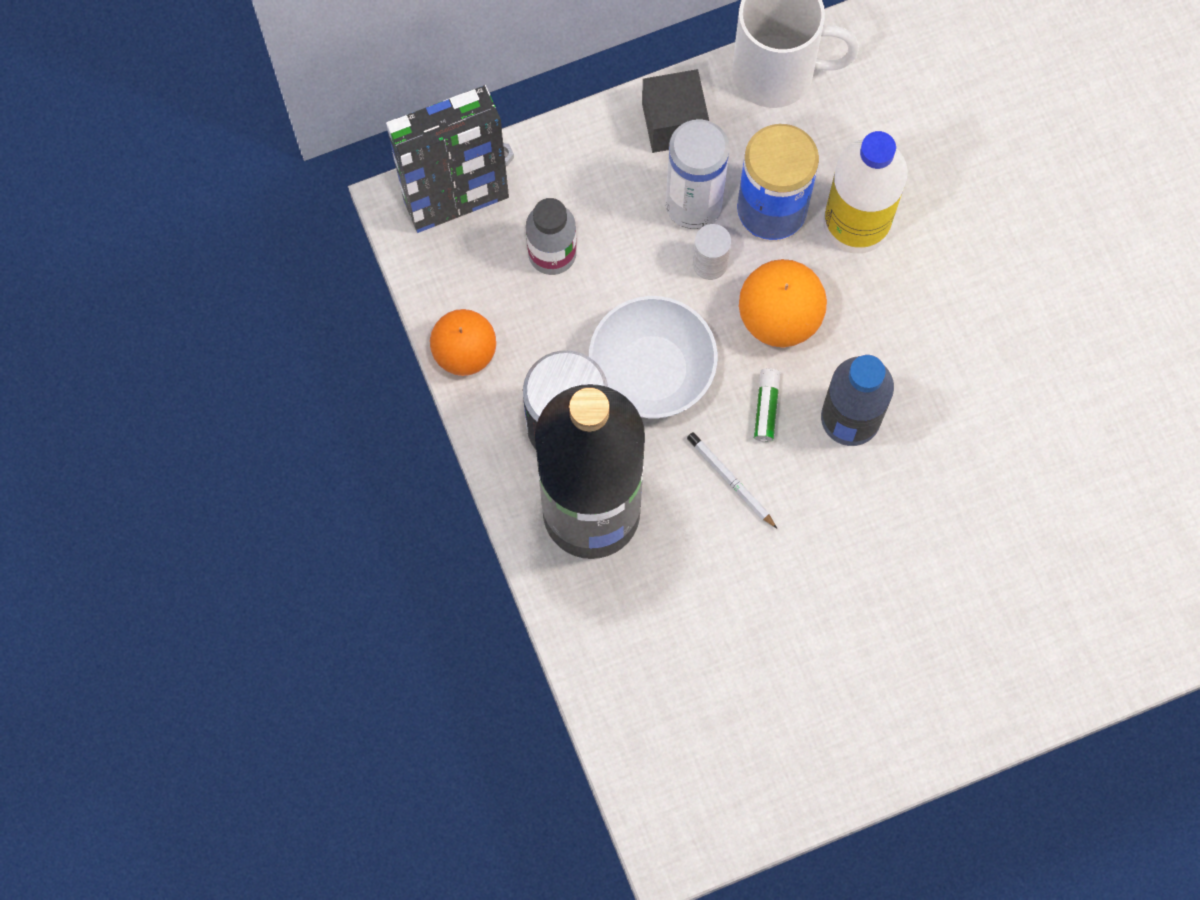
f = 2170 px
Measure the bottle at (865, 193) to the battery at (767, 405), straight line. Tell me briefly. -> It's about 0.21m.
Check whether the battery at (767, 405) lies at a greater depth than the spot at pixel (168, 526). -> no
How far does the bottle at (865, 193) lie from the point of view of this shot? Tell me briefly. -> Its depth is about 1.91m.
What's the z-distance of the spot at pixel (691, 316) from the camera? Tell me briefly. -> I'd say 1.97m.
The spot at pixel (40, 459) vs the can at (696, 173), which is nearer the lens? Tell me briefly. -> The can at (696, 173).
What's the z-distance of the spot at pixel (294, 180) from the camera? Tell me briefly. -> Roughly 2.74m from the viewpoint.
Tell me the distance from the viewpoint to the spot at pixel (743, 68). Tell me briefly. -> Maybe 2.02m.
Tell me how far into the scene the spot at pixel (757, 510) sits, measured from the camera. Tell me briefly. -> It's 1.95m away.
